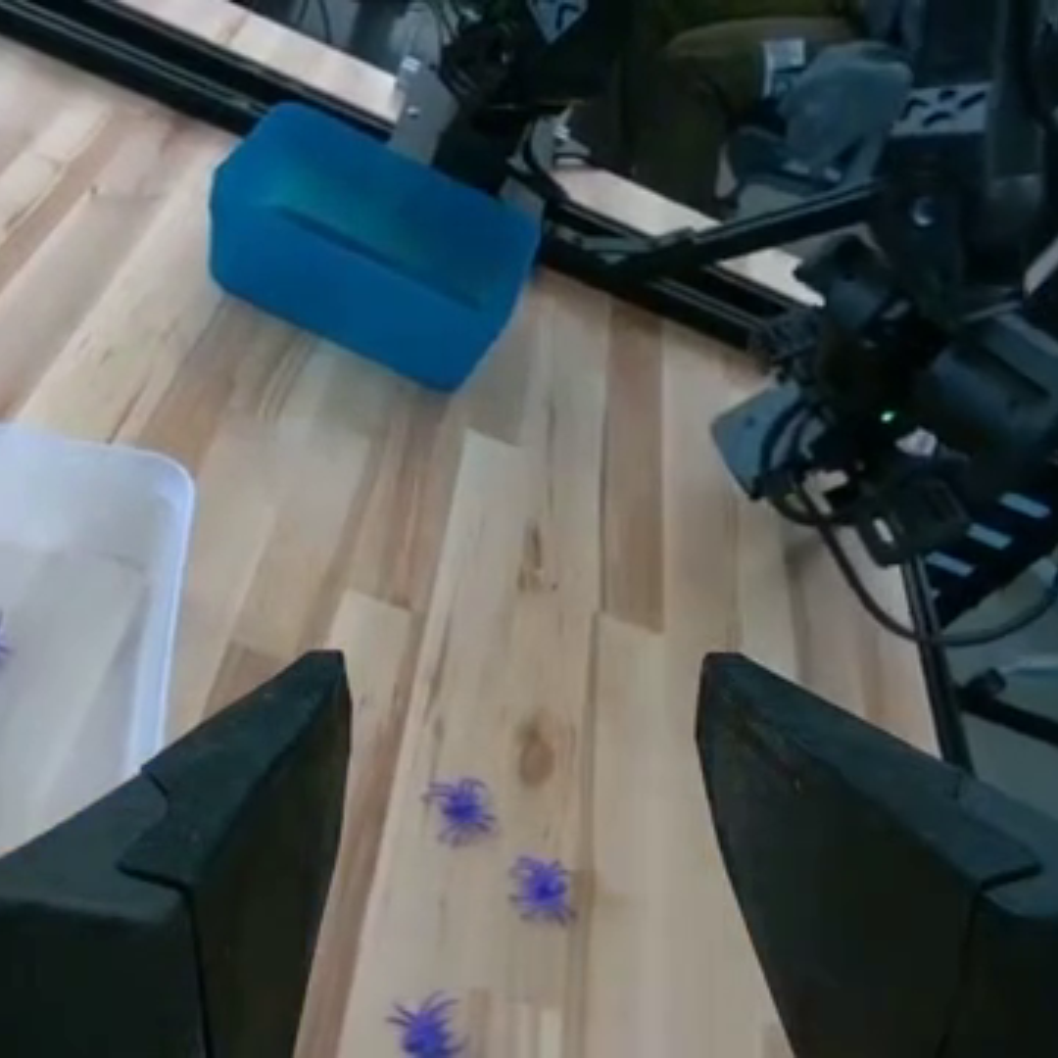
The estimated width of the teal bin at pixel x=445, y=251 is 0.183 m.
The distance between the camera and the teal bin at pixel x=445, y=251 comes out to 0.630 m.
